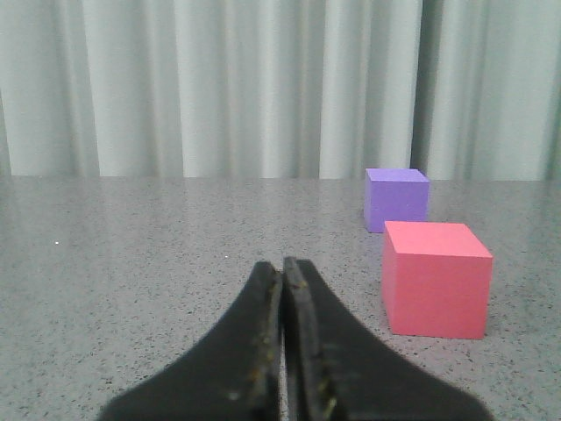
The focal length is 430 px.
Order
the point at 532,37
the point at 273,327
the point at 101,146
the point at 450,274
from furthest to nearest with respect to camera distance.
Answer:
the point at 101,146, the point at 532,37, the point at 450,274, the point at 273,327

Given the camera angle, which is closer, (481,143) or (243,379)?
(243,379)

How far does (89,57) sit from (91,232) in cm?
34.2

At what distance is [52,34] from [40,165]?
22.0 cm

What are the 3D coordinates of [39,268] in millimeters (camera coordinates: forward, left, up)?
(401, 224, -72)

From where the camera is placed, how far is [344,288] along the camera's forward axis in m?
0.360

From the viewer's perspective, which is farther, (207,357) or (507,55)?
(507,55)

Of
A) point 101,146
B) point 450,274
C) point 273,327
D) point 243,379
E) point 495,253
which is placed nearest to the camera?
point 243,379

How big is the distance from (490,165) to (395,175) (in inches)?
12.98

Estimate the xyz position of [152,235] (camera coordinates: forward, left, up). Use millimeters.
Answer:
(479, 143, -49)

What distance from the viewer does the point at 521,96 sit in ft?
2.234

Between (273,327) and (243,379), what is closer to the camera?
(243,379)

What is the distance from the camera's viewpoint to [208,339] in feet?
0.255

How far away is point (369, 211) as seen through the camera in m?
0.483

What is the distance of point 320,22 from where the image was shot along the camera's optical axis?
678mm

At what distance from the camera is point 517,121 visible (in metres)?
0.693

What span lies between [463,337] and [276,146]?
1.565ft

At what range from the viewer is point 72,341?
0.292 meters

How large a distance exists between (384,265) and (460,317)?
6.6 centimetres

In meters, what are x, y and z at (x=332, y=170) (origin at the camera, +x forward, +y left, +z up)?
(0.720, -0.086, 0.034)

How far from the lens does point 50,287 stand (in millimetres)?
367

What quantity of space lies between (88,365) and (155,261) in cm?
14.9

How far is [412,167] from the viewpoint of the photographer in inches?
29.20
